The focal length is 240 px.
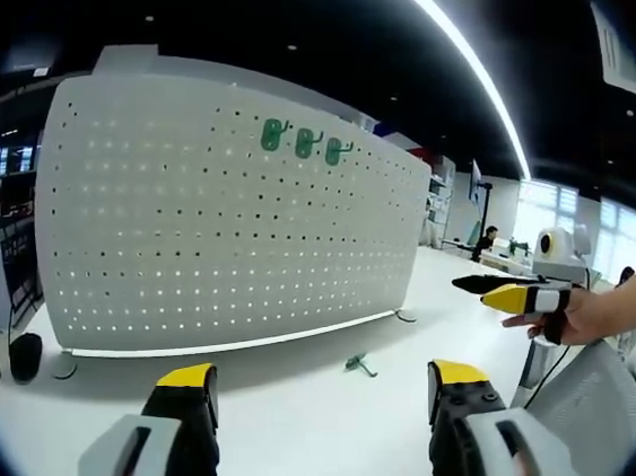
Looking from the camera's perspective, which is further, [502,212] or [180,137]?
[502,212]

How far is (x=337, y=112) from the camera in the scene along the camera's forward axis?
316.6 centimetres

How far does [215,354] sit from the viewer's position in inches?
11.82

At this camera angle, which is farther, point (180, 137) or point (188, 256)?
point (188, 256)

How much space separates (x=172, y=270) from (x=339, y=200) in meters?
0.266

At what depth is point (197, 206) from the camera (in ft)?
0.853

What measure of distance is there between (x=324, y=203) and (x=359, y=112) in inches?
140.11

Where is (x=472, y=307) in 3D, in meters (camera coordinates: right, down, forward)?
(0.512, 0.220, 0.646)

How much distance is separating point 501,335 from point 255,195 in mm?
663

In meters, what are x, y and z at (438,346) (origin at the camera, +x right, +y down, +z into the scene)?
(0.248, 0.219, 0.407)

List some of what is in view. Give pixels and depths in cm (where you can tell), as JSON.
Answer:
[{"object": "loose green hook assembly", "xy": [358, 366], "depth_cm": 33.4}, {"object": "white pegboard mounting plate", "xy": [227, 228], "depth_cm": 28.8}, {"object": "dark bin", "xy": [25, 353]}, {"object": "white table", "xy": [295, 430], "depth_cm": 19.7}]

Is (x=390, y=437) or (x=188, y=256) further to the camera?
(x=188, y=256)

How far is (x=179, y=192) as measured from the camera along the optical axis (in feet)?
0.798

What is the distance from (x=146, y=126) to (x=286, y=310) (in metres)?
0.332

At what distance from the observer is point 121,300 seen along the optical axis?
0.219 meters

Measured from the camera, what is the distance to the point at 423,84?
2373 mm

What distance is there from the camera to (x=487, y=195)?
5.851 feet

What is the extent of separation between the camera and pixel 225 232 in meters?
0.288
